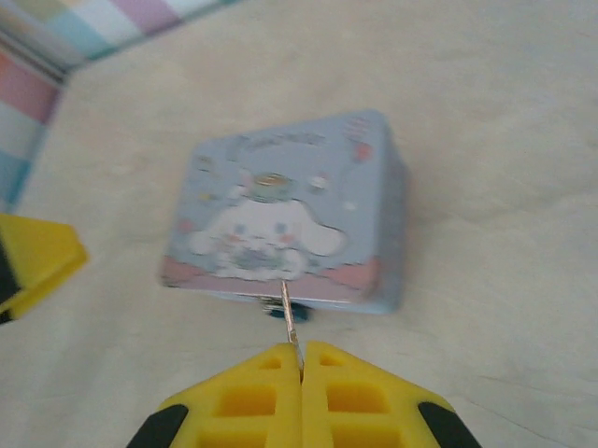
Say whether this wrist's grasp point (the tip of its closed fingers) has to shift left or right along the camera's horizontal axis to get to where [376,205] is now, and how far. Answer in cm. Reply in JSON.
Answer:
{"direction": "right", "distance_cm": 4.7}

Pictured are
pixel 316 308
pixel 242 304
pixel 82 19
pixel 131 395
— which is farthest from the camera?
pixel 82 19

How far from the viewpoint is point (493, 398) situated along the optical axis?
0.221 metres

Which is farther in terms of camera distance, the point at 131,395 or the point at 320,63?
the point at 320,63

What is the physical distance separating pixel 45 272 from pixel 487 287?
255mm

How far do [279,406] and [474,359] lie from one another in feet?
0.699

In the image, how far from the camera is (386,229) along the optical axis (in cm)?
22.9

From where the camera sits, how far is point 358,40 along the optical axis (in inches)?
14.81

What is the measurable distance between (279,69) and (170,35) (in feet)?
0.869

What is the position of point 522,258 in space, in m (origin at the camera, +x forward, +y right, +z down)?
(0.239, 0.150, 0.022)

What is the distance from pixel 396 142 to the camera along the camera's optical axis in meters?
0.314

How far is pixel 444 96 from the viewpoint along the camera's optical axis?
0.307 metres

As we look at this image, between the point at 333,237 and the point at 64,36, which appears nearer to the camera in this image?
the point at 333,237

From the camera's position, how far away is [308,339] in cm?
29.2

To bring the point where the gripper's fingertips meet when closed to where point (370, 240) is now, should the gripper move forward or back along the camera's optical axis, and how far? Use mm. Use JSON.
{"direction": "forward", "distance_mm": 121}

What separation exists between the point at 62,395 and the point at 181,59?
0.460 m

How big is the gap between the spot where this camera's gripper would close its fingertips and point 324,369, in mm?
18

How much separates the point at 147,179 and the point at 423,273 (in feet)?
1.180

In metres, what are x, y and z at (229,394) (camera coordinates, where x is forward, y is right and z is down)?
(0.071, -0.013, 0.033)

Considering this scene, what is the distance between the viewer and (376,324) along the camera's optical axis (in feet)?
0.888

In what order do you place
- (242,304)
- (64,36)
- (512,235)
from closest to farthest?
(512,235)
(242,304)
(64,36)

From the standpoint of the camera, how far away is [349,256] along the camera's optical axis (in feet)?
0.712

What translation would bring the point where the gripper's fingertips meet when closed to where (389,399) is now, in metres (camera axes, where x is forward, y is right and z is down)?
(-0.028, 0.015, -0.004)

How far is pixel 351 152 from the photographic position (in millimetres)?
240

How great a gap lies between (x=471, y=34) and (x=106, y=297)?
1.525 feet

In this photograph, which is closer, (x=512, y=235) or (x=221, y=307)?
(x=512, y=235)

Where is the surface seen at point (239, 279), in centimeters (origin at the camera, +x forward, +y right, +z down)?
(25.0, -3.7, 3.7)
